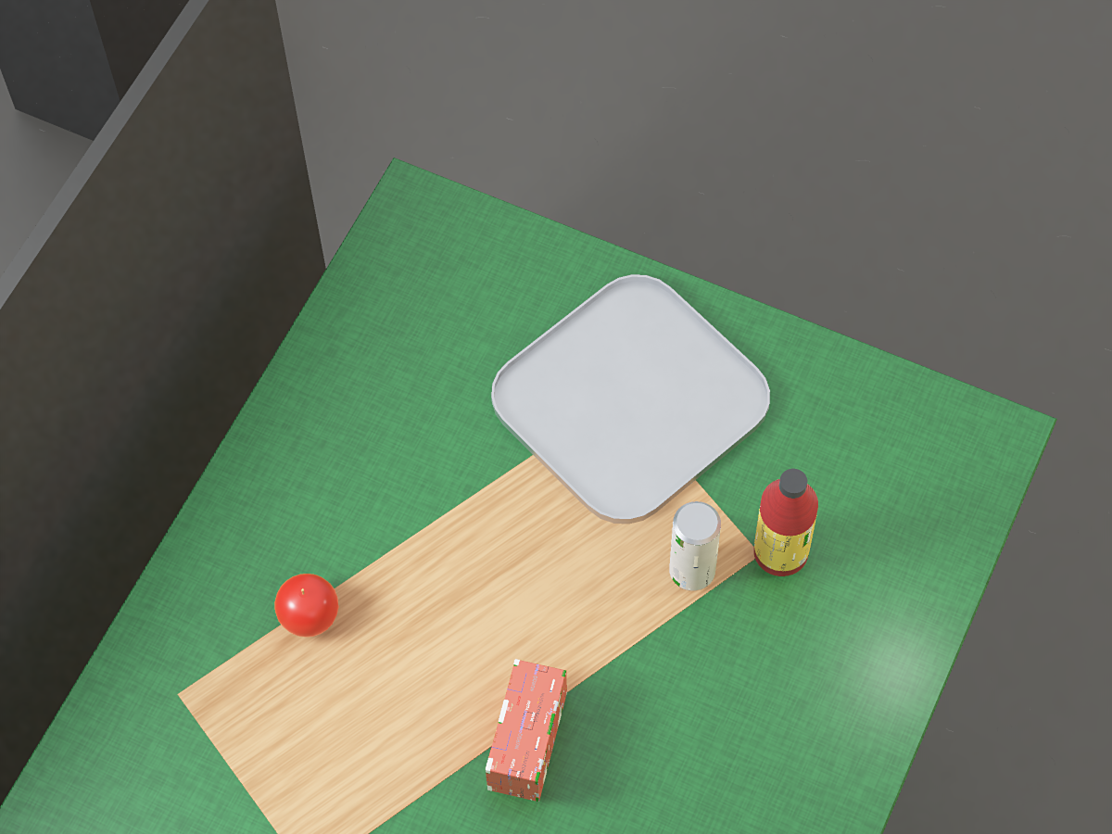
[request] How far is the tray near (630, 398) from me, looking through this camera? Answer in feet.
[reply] 9.1 feet
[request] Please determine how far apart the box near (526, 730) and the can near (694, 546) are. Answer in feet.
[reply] 0.9 feet
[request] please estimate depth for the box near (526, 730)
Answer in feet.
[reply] 8.3 feet
